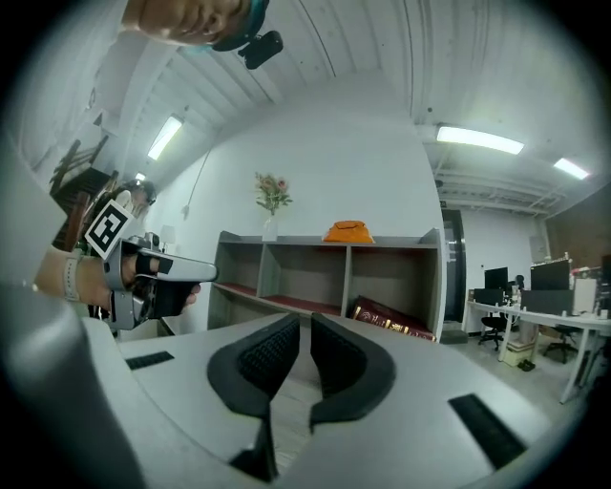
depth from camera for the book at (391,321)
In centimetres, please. 30.2
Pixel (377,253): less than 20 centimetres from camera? No.
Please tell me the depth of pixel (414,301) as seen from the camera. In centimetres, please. 40.6
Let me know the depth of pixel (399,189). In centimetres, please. 51.5
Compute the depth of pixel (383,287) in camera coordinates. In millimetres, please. 462
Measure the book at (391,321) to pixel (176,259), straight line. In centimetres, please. 44.3
